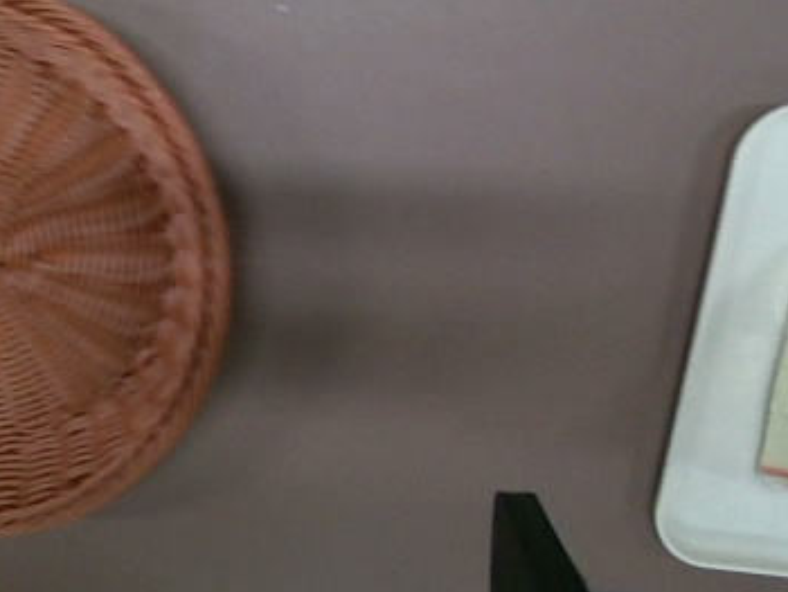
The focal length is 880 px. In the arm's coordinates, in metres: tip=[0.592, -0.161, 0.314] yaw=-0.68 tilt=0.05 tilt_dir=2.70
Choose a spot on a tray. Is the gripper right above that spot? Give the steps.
Tray: at (753, 350)
Going straight down, the gripper lands at: (310, 219)
Offset right in the image ≈ 0.243 m
Offset up in the image ≈ -0.073 m
Image right, in the arm's axes = (cos(yaw), sin(yaw)) = (cos(-0.68), sin(-0.68)) = (0.778, -0.629)
Image up, in the arm's axes = (-sin(yaw), cos(yaw)) = (0.629, 0.778)
Move = offset right × image right + offset up × image up = 0.243 × (0.778, -0.629) + (-0.073) × (0.629, 0.778) = (0.143, -0.210) m
Goal = tip + move = (0.592, -0.161) + (0.143, -0.210) = (0.735, -0.371) m
Length of the move = √(0.143² + (-0.210)²) = 0.254 m
Lined up (within 0.02 m)? 0.254 ≥ 0.02, so no
